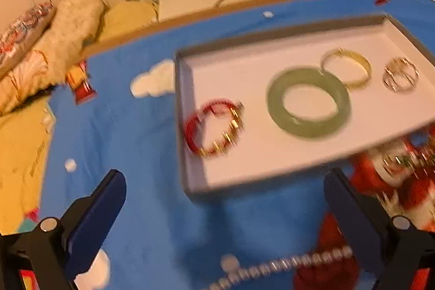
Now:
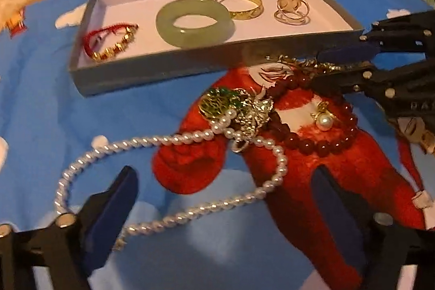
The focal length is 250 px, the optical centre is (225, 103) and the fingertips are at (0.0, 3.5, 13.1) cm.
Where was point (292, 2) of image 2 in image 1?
[400, 66]
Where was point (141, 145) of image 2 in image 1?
[282, 270]
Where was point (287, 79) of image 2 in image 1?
[410, 172]
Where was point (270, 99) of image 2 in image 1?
[398, 201]
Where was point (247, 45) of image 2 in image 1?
[375, 143]
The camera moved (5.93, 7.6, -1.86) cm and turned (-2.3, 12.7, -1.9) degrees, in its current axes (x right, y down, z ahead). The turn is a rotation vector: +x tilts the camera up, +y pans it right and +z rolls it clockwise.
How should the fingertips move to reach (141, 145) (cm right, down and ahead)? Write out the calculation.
In image 1: (282, 270)
Lens distortion: too large to triangulate
Depth by eye ≈ 16.7 cm
Right of the camera ≈ -5.9 cm
Down from the camera ≈ 2.9 cm
Offset = (right, down, depth) - fingertips = (-5.9, 2.9, 16.7) - (0.0, 3.5, 13.1) = (-5.9, -0.6, 3.6) cm
Between the fingers? no
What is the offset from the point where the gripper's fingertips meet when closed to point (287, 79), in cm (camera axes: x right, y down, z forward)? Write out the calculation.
In image 1: (410, 172)
Lens distortion: too large to triangulate
Depth by eye ≈ 20.6 cm
Right of the camera = (x - centre x) * depth / focal length = (287 - 225) * 20.6 / 250 = 5.1 cm
Down from the camera = (y - centre y) * depth / focal length = (79 - 103) * 20.6 / 250 = -2.0 cm
Offset = (right, down, depth) - fingertips = (5.1, -2.0, 20.6) - (0.0, 3.5, 13.1) = (5.1, -5.5, 7.5) cm
Between the fingers? no
